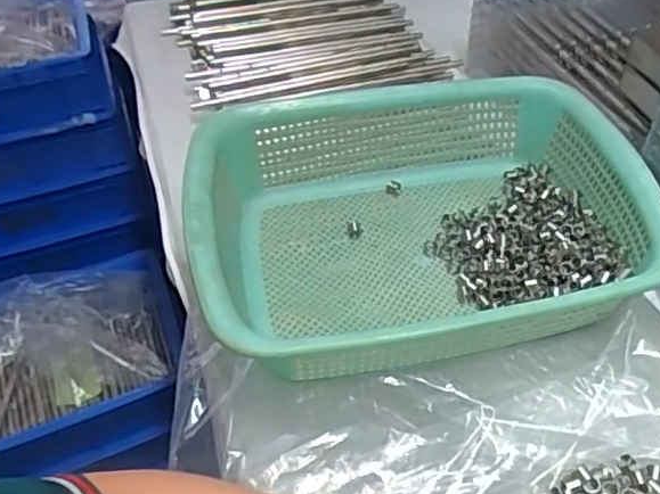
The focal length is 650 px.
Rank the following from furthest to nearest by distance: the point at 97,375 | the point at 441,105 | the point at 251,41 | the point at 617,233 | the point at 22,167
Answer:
the point at 22,167, the point at 97,375, the point at 251,41, the point at 441,105, the point at 617,233

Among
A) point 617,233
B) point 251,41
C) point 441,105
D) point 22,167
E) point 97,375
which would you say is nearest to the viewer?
point 617,233

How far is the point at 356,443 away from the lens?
37.2cm

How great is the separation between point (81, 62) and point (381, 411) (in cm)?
87.9

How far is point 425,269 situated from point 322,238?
82 mm

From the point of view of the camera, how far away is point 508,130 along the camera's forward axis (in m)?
0.52

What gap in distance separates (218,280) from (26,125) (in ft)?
2.69

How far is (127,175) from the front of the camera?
119.2cm

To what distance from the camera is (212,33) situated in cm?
72.5

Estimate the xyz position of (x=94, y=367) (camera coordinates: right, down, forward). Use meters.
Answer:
(-0.333, 0.176, 0.990)

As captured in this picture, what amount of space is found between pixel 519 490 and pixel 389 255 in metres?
0.20

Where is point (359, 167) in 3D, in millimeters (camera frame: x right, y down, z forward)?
(25, -62, 519)

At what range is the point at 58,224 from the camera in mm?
1228

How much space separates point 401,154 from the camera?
523mm

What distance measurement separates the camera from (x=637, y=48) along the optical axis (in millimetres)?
464

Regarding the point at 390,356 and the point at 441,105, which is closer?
the point at 390,356

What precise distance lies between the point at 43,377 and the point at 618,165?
0.88m

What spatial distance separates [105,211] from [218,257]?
89.7cm

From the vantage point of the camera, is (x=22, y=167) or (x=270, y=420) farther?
(x=22, y=167)

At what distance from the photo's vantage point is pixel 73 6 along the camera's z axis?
1.18 metres

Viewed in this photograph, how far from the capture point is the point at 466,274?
0.46m

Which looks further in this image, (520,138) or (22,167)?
(22,167)

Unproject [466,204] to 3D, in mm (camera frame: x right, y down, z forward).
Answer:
(109, -34, 506)
